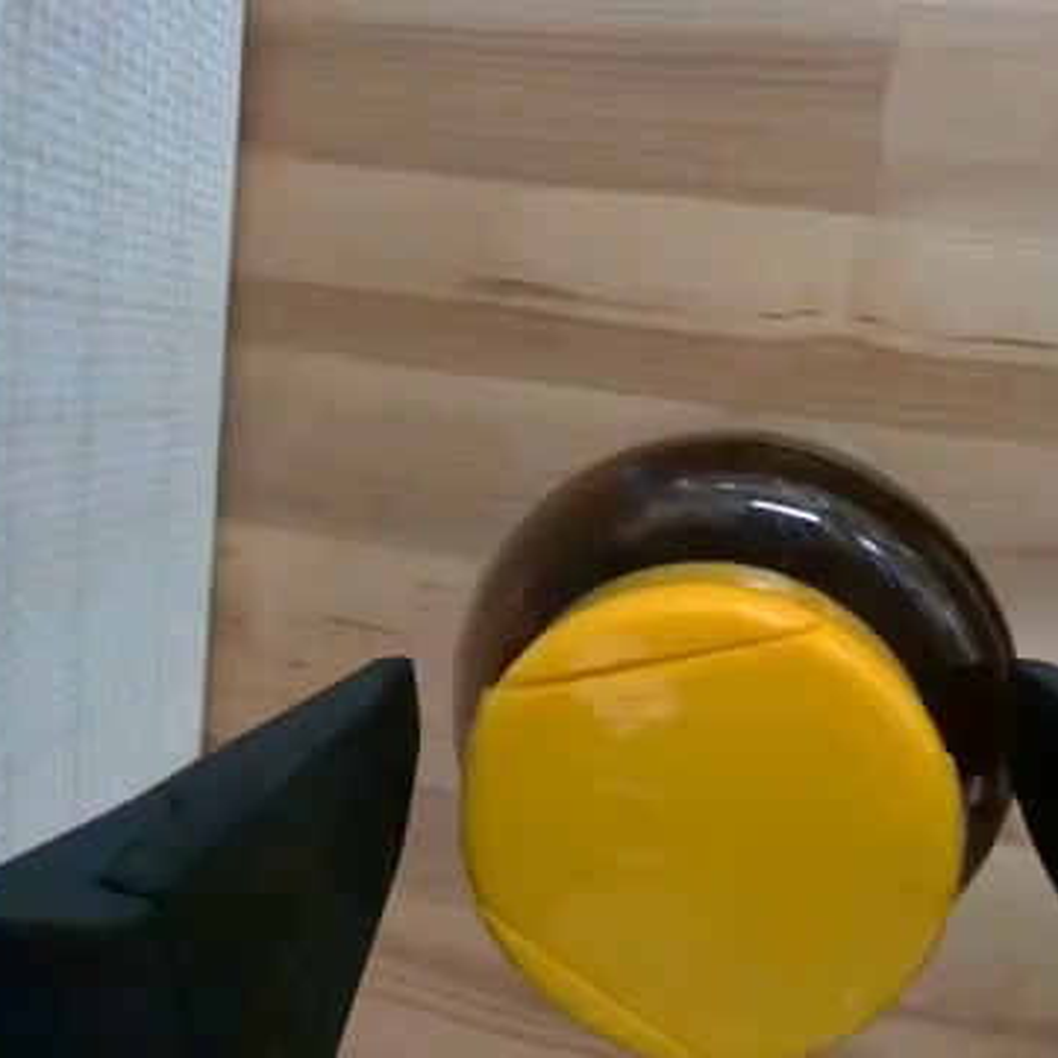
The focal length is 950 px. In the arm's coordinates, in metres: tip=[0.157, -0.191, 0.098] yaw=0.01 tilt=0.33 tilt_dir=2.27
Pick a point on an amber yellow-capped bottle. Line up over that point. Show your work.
Amber yellow-capped bottle: at (712, 747)
Where the gripper would land: (721, 692)
Offset right in the picture: about 0.003 m
Offset up in the picture: about 0.002 m
Picture right, in the arm's axes = (cos(yaw), sin(yaw)) = (cos(0.01), sin(0.01)) = (1.000, 0.010)
Picture up, in the arm's axes = (-sin(yaw), cos(yaw)) = (-0.010, 1.000)
Move = offset right * picture right + offset up * picture up = 0.003 * (1.000, 0.010) + 0.002 * (-0.010, 1.000) = (0.003, 0.002) m
Goal = tip + move = (0.157, -0.191) + (0.003, 0.002) = (0.160, -0.189) m
Length of the move = sqrt(0.003^2 + 0.002^2) = 0.004 m
Lined up already (within 0.02 m)? 0.004 < 0.02, so yes
